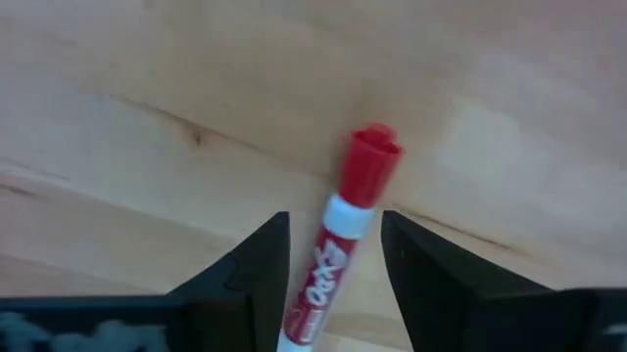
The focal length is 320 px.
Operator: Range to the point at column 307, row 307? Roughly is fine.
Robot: 15 cm
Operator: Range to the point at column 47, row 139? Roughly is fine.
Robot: 12 cm
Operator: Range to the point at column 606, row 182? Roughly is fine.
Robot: 13 cm
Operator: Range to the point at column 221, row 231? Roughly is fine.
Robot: 14 cm
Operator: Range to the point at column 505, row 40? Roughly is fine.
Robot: 11 cm
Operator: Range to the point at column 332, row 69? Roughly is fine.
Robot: 11 cm
